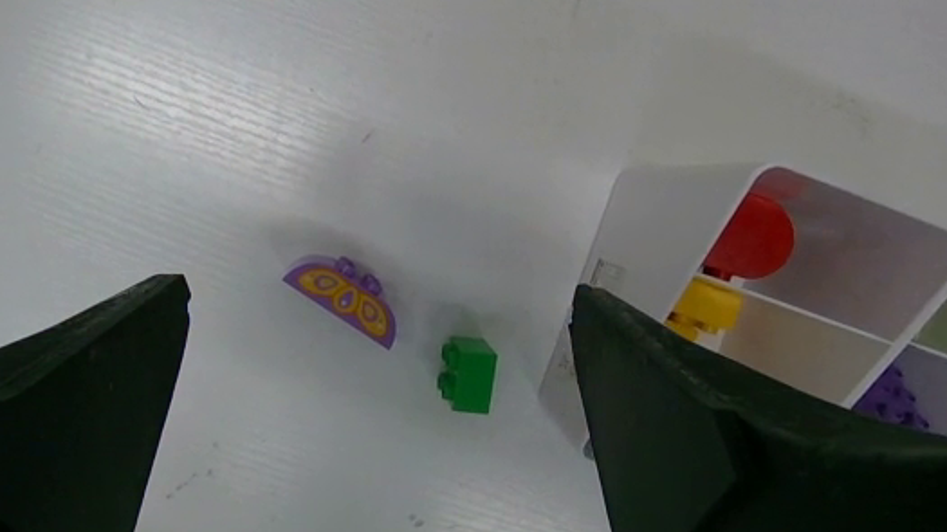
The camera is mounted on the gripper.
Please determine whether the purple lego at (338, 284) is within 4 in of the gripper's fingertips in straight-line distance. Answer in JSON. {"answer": false}
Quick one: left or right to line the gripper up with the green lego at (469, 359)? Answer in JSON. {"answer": "right"}
